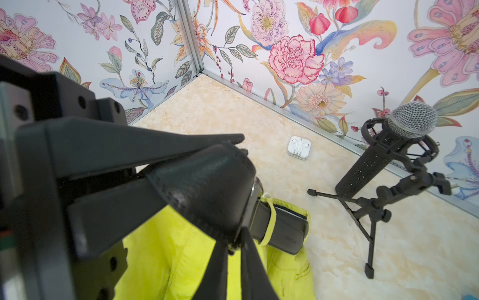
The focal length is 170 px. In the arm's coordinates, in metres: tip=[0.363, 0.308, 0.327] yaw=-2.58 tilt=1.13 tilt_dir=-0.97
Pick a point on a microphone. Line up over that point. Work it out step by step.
Microphone: pixel (411, 121)
Going straight down, the gripper lands at: (235, 239)
Error right in the picture ~ 0.246 m
Error up in the picture ~ 0.154 m
Picture right, in the arm's axes = (cos(yaw), sin(yaw)) = (cos(-2.58), sin(-2.58)) = (-0.846, -0.533)
Picture up, in the arm's axes = (-sin(yaw), cos(yaw)) = (0.533, -0.846)
Move = error right * picture right + error up * picture up = 0.246 * (-0.846, -0.533) + 0.154 * (0.533, -0.846) = (-0.126, -0.261) m
New position = tip + move = (0.363, 0.308) + (-0.126, -0.261) = (0.237, 0.047) m
Length of the move = sqrt((-0.126)**2 + (-0.261)**2) = 0.290 m
Lined up before moving (within 0.02 m)? 0.290 >= 0.02, so no
